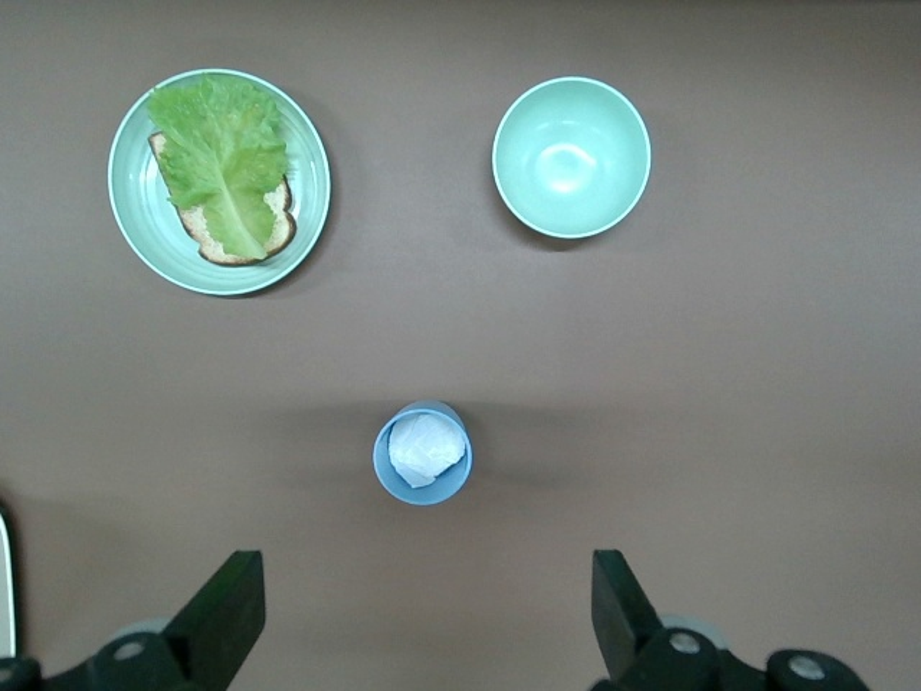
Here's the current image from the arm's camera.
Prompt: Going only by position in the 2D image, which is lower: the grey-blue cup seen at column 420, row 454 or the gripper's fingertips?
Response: the gripper's fingertips

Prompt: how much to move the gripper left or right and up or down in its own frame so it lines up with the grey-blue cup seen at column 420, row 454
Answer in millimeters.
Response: left: 30 / down: 58

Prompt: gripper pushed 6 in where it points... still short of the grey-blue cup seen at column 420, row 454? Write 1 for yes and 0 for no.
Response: 1

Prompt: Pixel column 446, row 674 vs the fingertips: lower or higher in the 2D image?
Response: lower

